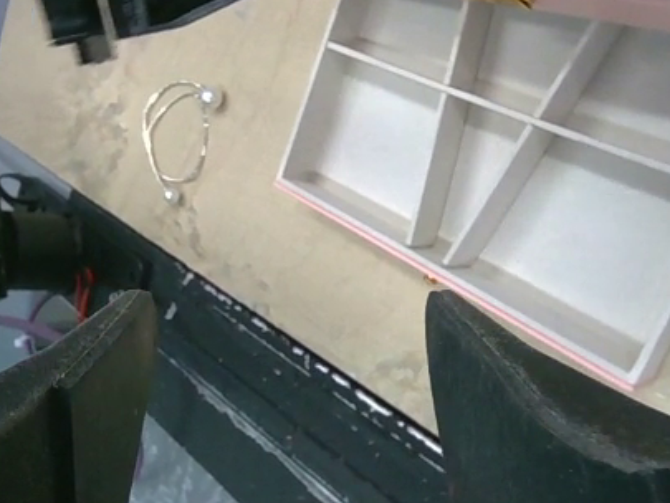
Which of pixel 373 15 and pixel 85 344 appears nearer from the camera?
pixel 85 344

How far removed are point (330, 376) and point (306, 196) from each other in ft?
0.350

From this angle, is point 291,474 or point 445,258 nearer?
point 445,258

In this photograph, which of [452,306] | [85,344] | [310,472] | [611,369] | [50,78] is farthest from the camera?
[50,78]

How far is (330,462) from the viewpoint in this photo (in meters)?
0.416

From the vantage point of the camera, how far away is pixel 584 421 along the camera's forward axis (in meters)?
0.083

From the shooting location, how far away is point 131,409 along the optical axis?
0.409 feet

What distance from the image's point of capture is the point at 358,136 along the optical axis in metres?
0.409

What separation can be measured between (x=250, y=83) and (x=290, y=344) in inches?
6.83

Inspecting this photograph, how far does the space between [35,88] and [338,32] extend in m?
0.378

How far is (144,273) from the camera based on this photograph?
0.526 metres

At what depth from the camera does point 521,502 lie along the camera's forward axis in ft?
0.293

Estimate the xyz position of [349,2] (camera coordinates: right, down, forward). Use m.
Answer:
(0.008, -0.136, 0.388)

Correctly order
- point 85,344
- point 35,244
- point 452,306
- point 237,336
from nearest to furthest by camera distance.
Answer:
point 85,344, point 452,306, point 237,336, point 35,244

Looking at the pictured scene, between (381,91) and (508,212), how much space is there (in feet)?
0.336

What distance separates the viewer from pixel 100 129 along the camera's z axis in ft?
1.903

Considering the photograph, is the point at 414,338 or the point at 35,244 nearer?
the point at 414,338

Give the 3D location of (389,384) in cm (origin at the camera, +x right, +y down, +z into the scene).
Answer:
(2.9, 7.3, 39.9)

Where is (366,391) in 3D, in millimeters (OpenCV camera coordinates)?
(17, 78, 408)

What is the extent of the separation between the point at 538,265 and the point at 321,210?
11.9 cm

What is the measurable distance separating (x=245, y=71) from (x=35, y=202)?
0.255 m

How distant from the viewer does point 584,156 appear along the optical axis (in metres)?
0.327

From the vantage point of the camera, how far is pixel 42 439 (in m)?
0.082
